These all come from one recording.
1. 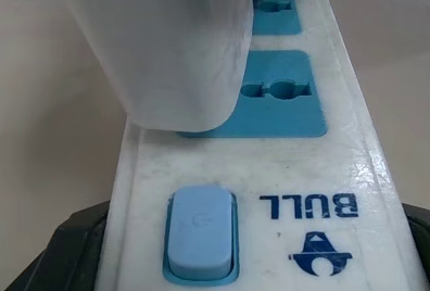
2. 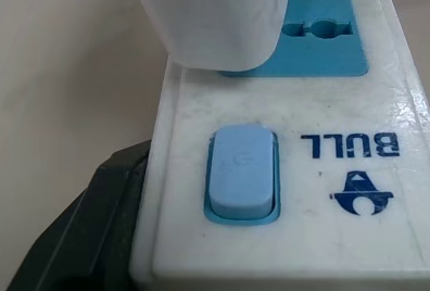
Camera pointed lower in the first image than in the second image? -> no
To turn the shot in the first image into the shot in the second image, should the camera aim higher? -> no
